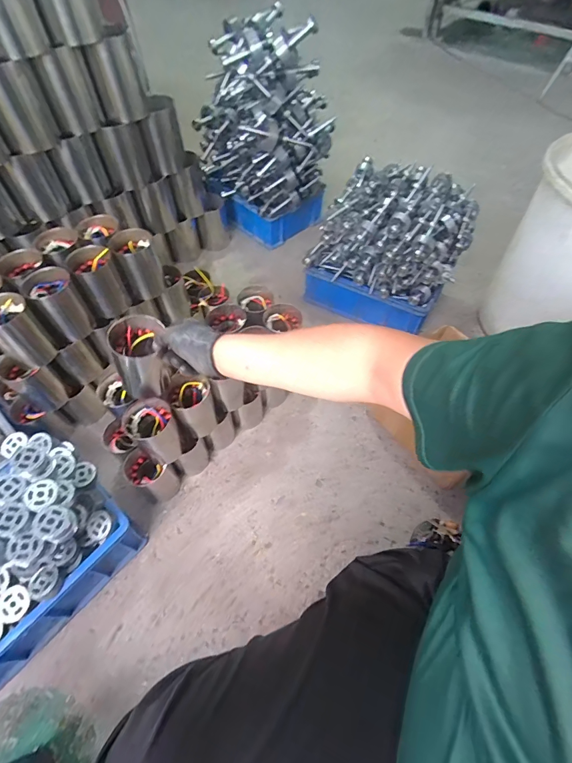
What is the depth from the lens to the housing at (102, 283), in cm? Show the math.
Edges: (81, 247), (120, 318)
Physical span across the line of sight ≈ 18.6 cm
Span in the image = sqrt((120 - 81)^2 + (318 - 247)^2) = 81 px
Focal length ≈ 370 px
Distance = focal length * physical span / span in the image = 370 * 18.6 / 81 = 85.0 cm
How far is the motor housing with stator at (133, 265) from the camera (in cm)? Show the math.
Edges: (124, 229), (153, 299)
Physical span across the line of sight ≈ 17.8 cm
Span in the image = sqrt((153 - 124)^2 + (299 - 229)^2) = 76 px
Distance = focal length * physical span / span in the image = 370 * 17.8 / 76 = 86.7 cm
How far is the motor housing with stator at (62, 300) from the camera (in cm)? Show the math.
Edges: (37, 271), (81, 340)
Physical span across the line of sight ≈ 18.0 cm
Span in the image = sqrt((81 - 37)^2 + (340 - 271)^2) = 82 px
Distance = focal length * physical span / span in the image = 370 * 18.0 / 82 = 81.2 cm
